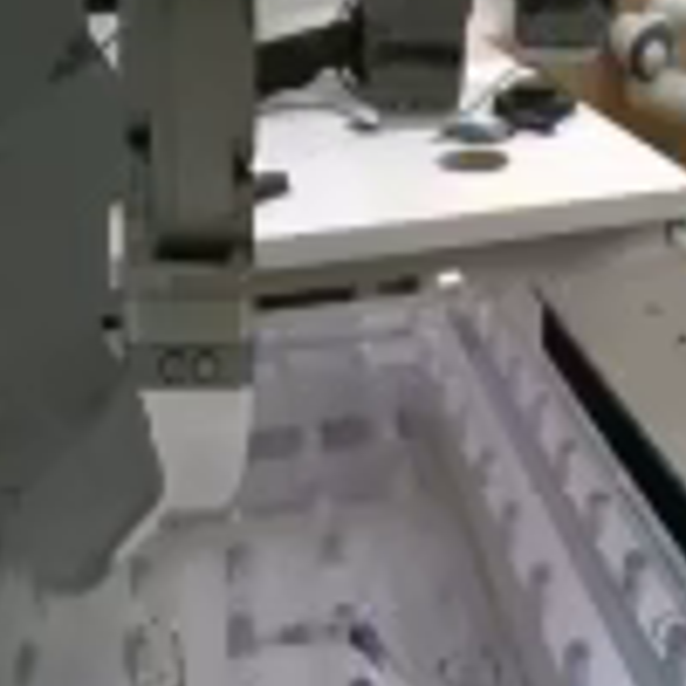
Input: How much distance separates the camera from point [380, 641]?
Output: 0.215 meters
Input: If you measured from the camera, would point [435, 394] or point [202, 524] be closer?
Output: point [202, 524]
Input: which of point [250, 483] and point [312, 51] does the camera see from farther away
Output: point [312, 51]
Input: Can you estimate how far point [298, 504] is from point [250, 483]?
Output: 0.018 meters
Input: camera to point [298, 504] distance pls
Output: 0.263 meters
